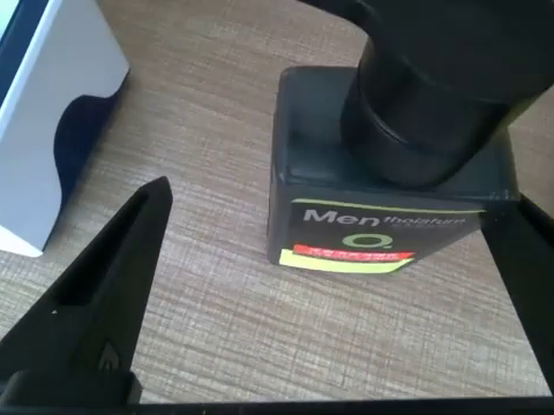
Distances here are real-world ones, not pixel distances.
**Question:** how far apart point x=87, y=309 and point x=14, y=108
**Answer:** approximately 9.7 centimeters

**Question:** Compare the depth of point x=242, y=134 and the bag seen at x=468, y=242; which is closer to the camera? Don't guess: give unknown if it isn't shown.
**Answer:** unknown

**Question:** Tell me how far into the scene point x=543, y=304 sits, measured from the camera.
**Answer:** approximately 8.4 centimeters

**Question:** For this image, is the dark grey bottle seen at x=392, y=219 less than 21 centimeters away from the camera? Answer yes or no. Don't guess: give unknown if it isn't shown.
**Answer:** yes

